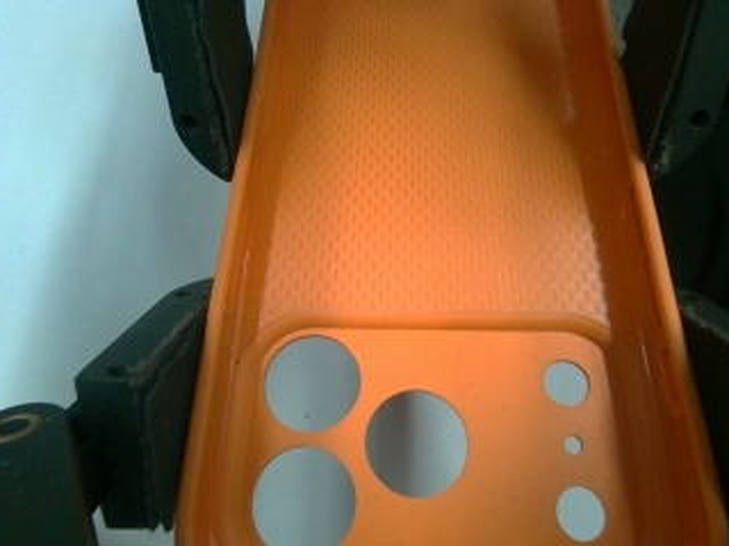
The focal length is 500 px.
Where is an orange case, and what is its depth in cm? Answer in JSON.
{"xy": [445, 240], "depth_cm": 8.8}
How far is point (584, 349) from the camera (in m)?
0.083
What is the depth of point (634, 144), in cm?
8.6
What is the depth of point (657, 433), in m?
0.076
